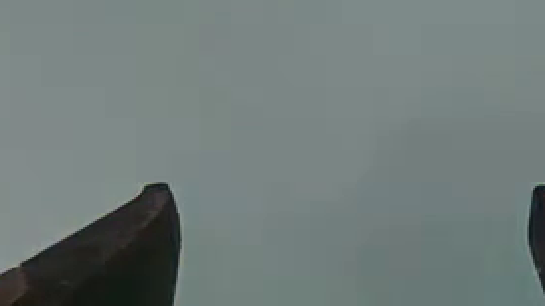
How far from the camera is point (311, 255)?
0.141 metres

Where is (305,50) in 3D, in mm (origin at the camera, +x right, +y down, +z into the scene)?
(7, -23, 144)

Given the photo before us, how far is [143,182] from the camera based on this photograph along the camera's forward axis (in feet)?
0.478

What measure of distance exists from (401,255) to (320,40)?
5.1 cm

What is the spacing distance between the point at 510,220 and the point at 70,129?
0.100 metres

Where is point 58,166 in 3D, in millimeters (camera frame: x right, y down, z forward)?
(-49, 3, 148)

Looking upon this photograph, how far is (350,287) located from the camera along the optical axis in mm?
139

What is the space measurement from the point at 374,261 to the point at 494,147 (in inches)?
1.43

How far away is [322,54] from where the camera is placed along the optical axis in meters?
0.144

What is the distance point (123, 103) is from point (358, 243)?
62 mm

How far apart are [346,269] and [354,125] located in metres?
0.031

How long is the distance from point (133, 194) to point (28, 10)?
51mm

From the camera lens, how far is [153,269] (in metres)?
0.094

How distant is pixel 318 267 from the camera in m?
0.140

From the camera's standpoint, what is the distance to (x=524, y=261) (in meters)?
0.136

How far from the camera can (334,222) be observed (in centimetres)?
14.1

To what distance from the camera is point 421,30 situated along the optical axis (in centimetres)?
14.2

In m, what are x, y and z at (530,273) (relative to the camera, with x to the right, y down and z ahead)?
(0.055, 0.025, 0.136)
